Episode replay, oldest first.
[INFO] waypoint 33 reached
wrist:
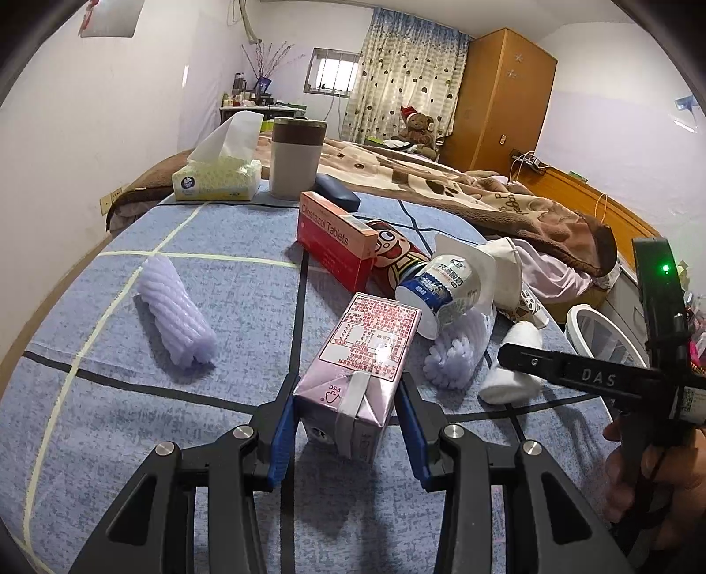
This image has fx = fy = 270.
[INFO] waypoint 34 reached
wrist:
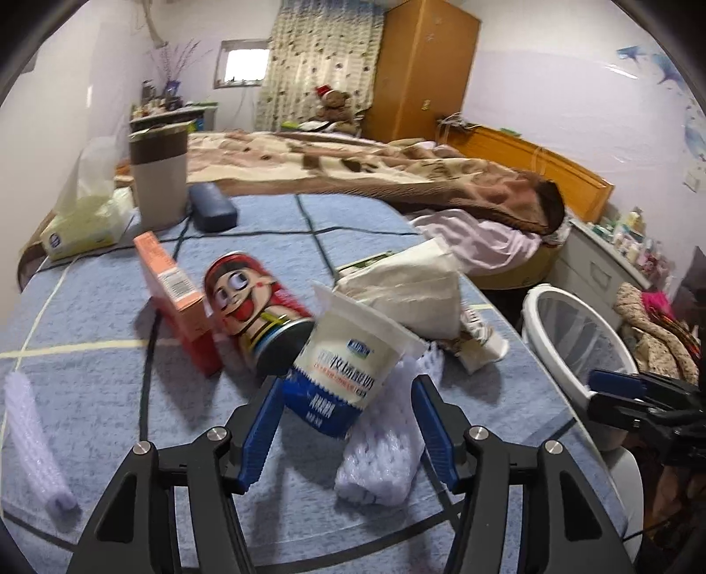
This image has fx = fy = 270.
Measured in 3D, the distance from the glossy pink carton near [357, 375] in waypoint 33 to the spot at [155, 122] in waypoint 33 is 72.5 in.
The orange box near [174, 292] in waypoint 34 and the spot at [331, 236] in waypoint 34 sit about 8.8 in from each other.
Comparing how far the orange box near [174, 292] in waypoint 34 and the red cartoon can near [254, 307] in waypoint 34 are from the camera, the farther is the red cartoon can.
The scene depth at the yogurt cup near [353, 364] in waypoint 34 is 4.6 in.
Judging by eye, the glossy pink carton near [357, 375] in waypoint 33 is 4.2 in from the camera.
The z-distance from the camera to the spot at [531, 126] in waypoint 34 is 44.5 in.
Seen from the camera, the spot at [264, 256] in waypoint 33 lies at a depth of 10.4 in.
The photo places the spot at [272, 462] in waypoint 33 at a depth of 2.8 in.
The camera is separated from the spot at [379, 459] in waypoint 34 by 4.5 in.
